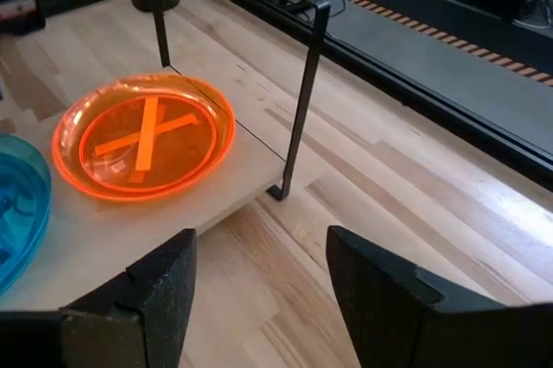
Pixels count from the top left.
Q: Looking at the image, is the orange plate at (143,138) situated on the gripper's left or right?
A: left
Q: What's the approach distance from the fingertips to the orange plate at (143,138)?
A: 7.9 in
